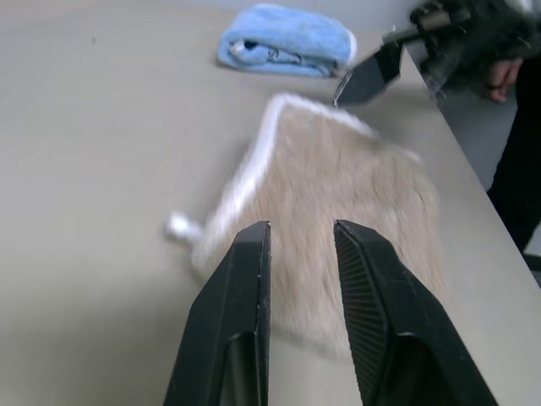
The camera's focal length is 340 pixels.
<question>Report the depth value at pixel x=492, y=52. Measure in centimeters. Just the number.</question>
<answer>21</answer>
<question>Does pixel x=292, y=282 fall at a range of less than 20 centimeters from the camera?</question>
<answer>yes</answer>
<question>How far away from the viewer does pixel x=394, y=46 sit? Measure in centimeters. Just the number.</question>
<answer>24</answer>
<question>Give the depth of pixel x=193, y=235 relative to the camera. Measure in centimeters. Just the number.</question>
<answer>18</answer>
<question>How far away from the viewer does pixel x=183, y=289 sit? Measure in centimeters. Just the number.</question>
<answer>16</answer>
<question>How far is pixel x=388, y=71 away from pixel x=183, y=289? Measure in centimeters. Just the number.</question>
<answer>20</answer>
